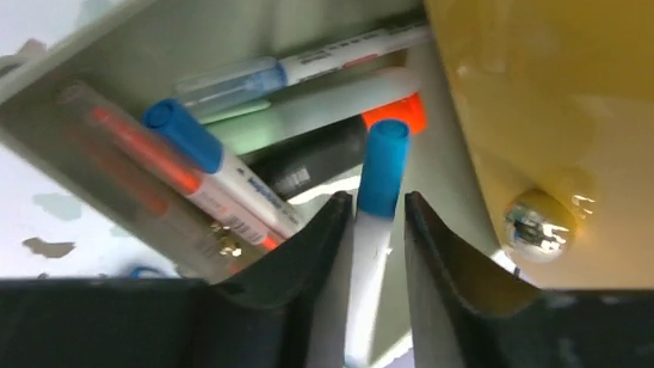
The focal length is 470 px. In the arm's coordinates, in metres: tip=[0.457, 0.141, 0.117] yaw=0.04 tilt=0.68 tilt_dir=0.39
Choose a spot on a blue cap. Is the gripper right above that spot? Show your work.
Blue cap: at (388, 140)
Spot straight below the gripper: (279, 107)
Gap right in the picture ≈ -0.002 m
Gap up in the picture ≈ 0.029 m (measured in the arm's xy plane; from this camera angle, the point appears below the landing spot)
Picture right, in the arm's axes = (cos(yaw), sin(yaw)) = (cos(0.04), sin(0.04)) = (0.999, 0.040)
Picture up, in the arm's axes = (-sin(yaw), cos(yaw)) = (-0.040, 0.999)
Move = gap right * picture right + gap up * picture up = -0.002 * (0.999, 0.040) + 0.029 * (-0.040, 0.999) = (-0.003, 0.029) m
New position = tip + move = (0.457, 0.141) + (-0.003, 0.029) = (0.454, 0.170) m
Length of the move = sqrt((-0.003)^2 + 0.029^2) = 0.029 m
Lined up (within 0.02 m)? 0.029 >= 0.02, so no
